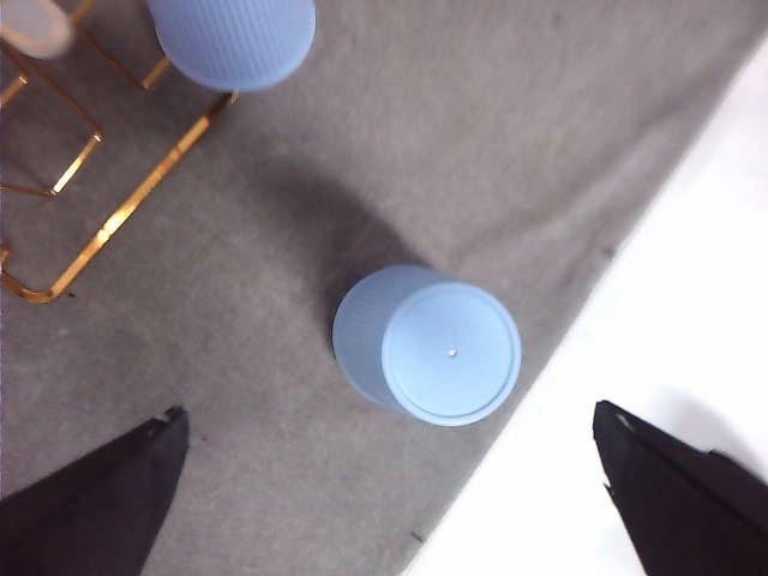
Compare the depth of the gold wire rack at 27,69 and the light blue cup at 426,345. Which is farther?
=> the gold wire rack
